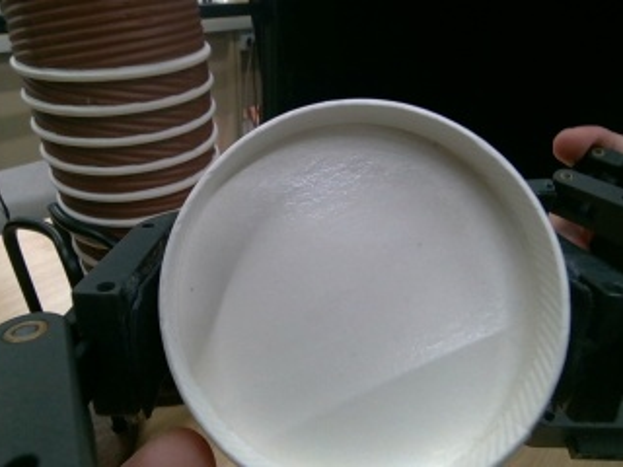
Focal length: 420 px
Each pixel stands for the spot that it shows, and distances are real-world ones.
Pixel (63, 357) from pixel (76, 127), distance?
5.7 inches or so.
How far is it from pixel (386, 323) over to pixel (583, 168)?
They're about 6.7 inches apart.
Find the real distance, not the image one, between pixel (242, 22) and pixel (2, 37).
Straight line: 36.2 inches.
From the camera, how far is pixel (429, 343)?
Roughly 3.1 inches from the viewpoint.
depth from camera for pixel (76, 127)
6.9 inches, roughly.
